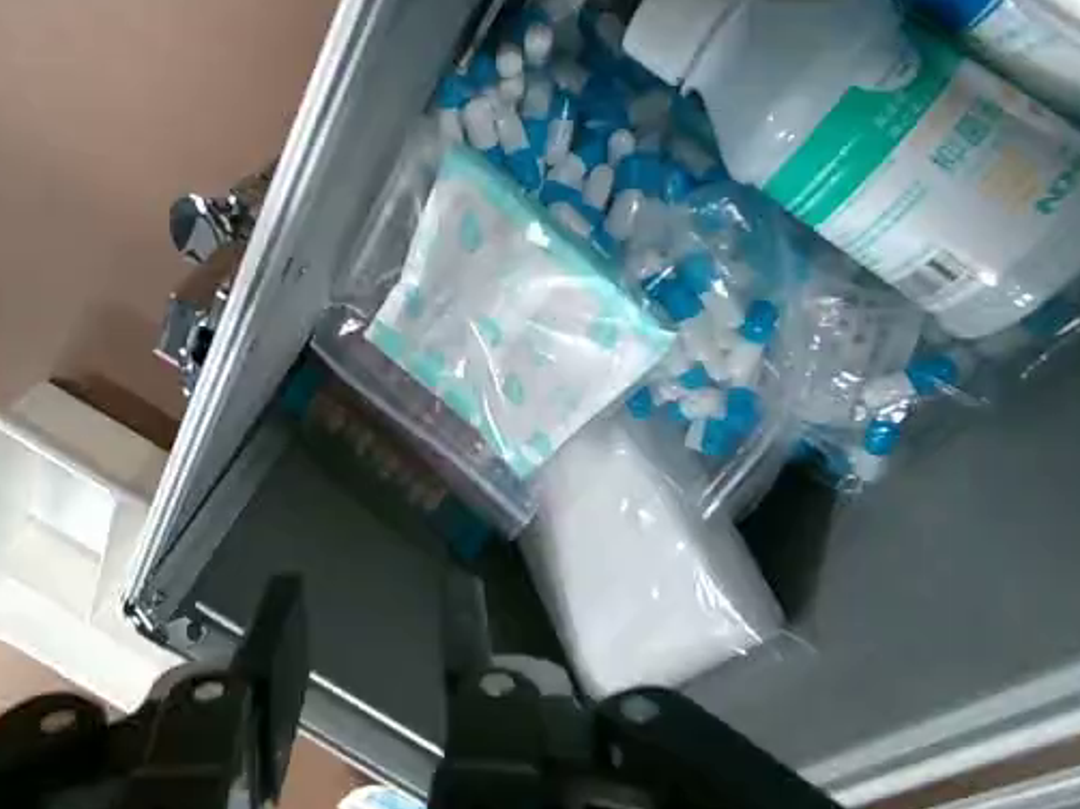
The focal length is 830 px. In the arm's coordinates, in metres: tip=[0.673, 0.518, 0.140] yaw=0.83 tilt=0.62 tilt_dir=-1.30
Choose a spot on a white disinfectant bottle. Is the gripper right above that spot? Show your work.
White disinfectant bottle: at (849, 125)
Spot straight below the gripper: (492, 372)
Gap right in the picture ~ 0.066 m
Gap up in the picture ~ 0.072 m
Picture right, in the arm's axes = (cos(yaw), sin(yaw)) = (cos(0.83), sin(0.83)) = (0.675, 0.738)
Picture up, in the arm's axes = (-sin(yaw), cos(yaw)) = (-0.738, 0.675)
Move = gap right * picture right + gap up * picture up = 0.066 * (0.675, 0.738) + 0.072 * (-0.738, 0.675) = (-0.009, 0.097) m
New position = tip + move = (0.673, 0.518) + (-0.009, 0.097) = (0.664, 0.615) m
Length of the move = sqrt((-0.009)**2 + 0.097**2) = 0.097 m
Lined up (within 0.02 m)? 0.097 >= 0.02, so no
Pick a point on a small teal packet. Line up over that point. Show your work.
Small teal packet: at (514, 307)
Spot straight below the gripper: (492, 372)
Gap right in the picture ~ 0.004 m
Gap up in the picture ~ 0.020 m
Picture right, in the arm's axes = (cos(yaw), sin(yaw)) = (cos(0.83), sin(0.83)) = (0.675, 0.738)
Picture up, in the arm's axes = (-sin(yaw), cos(yaw)) = (-0.738, 0.675)
Move = gap right * picture right + gap up * picture up = 0.004 * (0.675, 0.738) + 0.020 * (-0.738, 0.675) = (-0.012, 0.016) m
New position = tip + move = (0.673, 0.518) + (-0.012, 0.016) = (0.661, 0.534) m
Length of the move = sqrt((-0.012)**2 + 0.016**2) = 0.02000 m
Lined up before the move (within 0.02 m)? 0.02000 >= 0.02, so no
